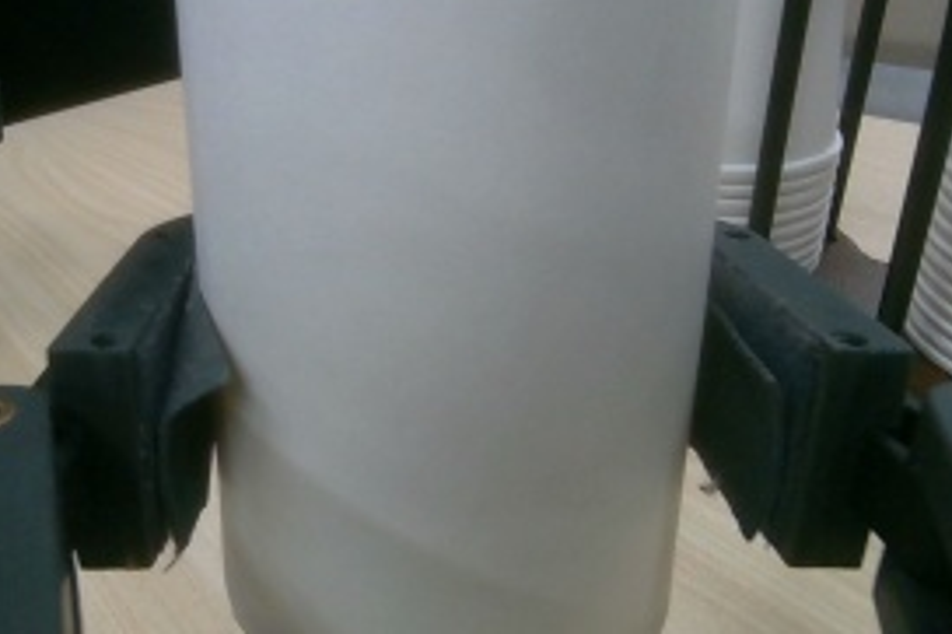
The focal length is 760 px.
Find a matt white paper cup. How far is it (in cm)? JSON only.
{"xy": [456, 197], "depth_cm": 6.0}
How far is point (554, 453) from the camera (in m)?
0.069
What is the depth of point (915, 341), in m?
0.212
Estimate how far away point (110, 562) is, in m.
0.070
